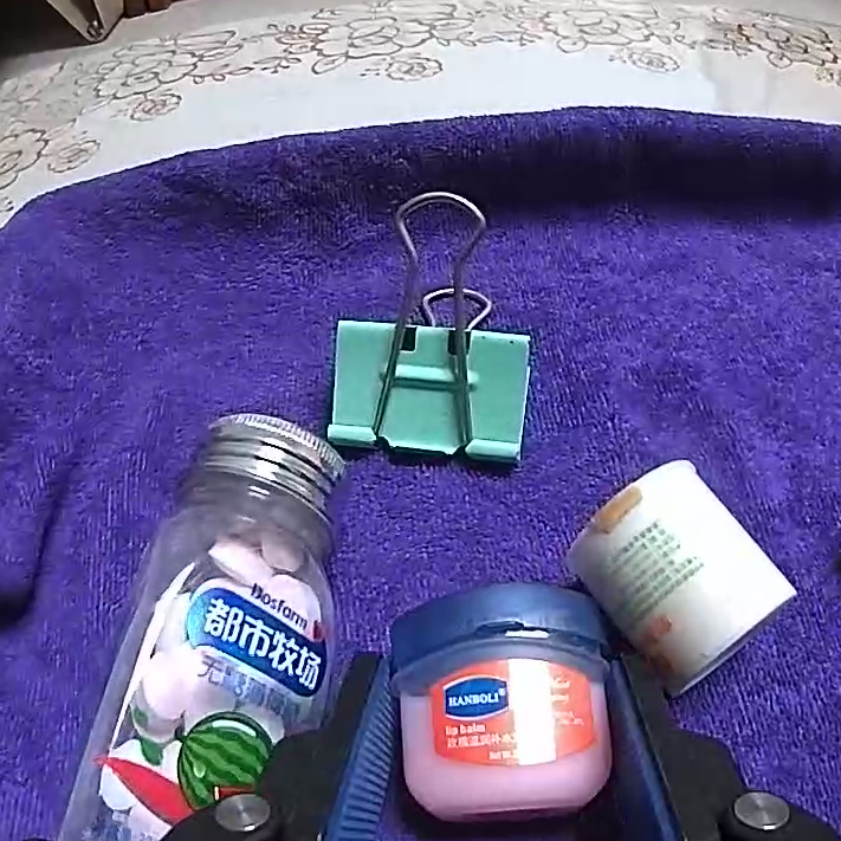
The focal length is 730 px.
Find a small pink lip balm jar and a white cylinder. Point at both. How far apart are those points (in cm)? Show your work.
Small pink lip balm jar: at (499, 715), depth ≈ 10.6 cm
White cylinder: at (675, 574), depth ≈ 11.3 cm
Difference across the image ≈ 3.5 cm
Depth difference = 11.3 − 10.6 = 0.7 cm
Total distance = √(difference across the image² + depth difference²) = √(3.5² + 0.7²) = 3.6 cm
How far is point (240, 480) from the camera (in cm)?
11.5
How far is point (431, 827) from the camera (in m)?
0.115
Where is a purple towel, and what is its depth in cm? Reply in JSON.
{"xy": [628, 237], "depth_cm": 20.0}
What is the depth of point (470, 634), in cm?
11.3
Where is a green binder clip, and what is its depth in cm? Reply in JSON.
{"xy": [433, 385], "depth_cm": 15.0}
